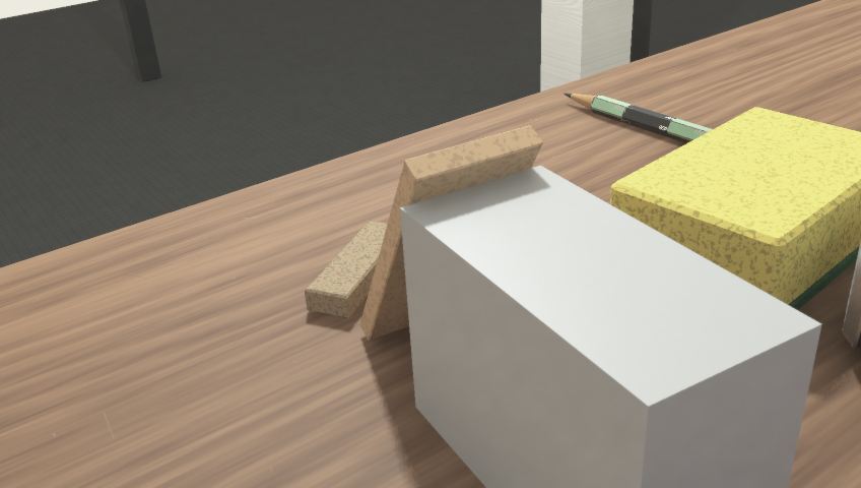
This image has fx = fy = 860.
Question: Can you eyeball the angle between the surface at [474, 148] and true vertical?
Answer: Around 60 deg.

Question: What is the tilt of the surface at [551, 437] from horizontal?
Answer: Around 90 deg.

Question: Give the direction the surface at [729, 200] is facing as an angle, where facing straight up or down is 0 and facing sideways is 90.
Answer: Around 0 deg.

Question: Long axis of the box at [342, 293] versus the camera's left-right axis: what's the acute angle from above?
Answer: Around 69 deg.

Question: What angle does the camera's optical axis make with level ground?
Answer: Around 29 deg.

